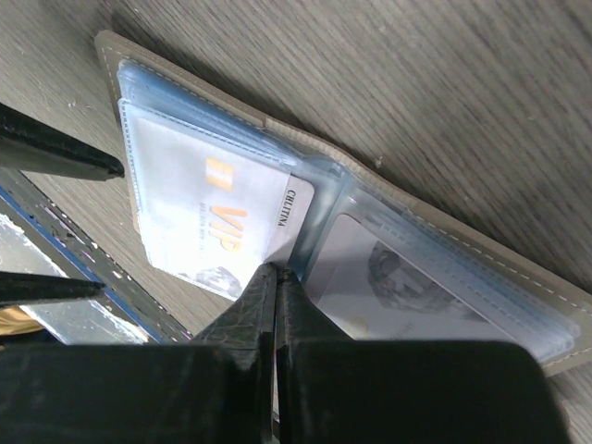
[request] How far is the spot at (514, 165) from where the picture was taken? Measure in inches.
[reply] Close to 3.3 inches.
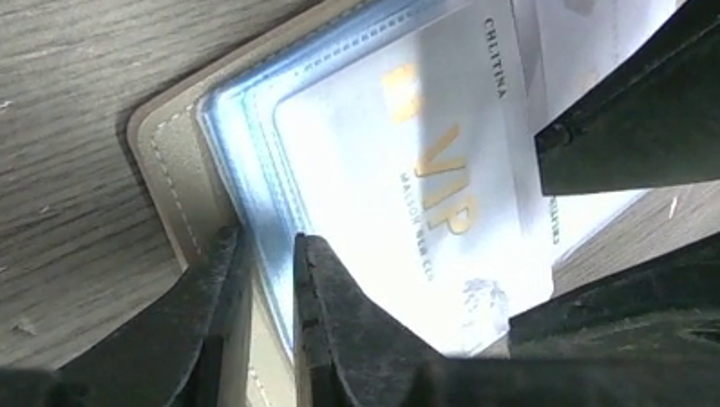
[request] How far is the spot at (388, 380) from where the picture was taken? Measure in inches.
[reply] Close to 3.2 inches.
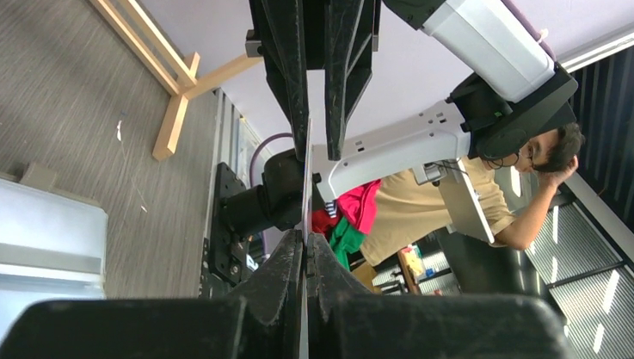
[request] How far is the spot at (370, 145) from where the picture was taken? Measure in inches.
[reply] Close to 18.5 inches.
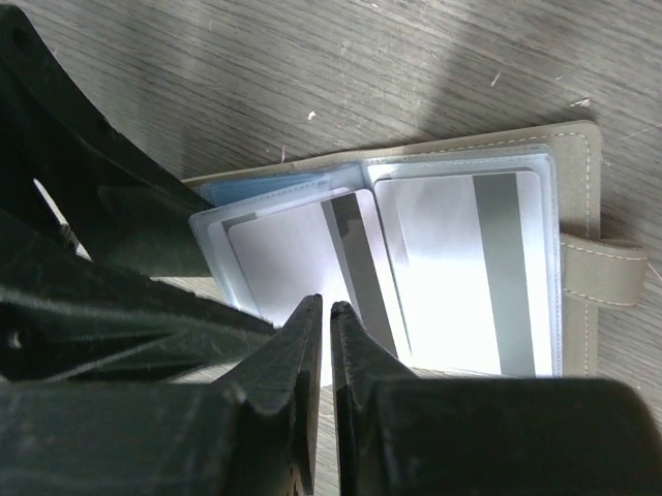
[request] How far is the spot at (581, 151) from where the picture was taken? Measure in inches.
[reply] Close to 5.4 inches.
